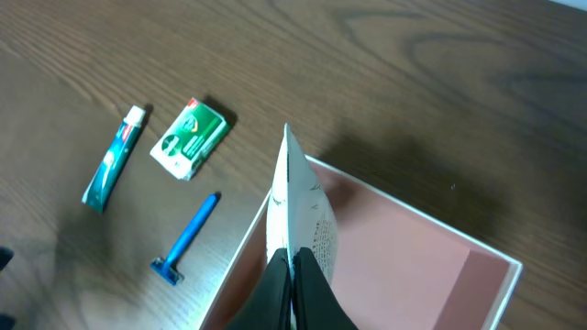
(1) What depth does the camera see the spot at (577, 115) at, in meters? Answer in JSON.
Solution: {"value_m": 0.300}
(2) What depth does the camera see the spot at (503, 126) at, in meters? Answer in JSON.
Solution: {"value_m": 0.312}
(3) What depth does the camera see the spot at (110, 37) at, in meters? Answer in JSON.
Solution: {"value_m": 0.438}
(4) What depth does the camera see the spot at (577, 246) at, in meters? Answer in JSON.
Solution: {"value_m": 0.281}
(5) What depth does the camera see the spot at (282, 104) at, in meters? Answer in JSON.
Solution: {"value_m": 0.365}
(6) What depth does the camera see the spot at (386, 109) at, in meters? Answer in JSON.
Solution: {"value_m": 0.339}
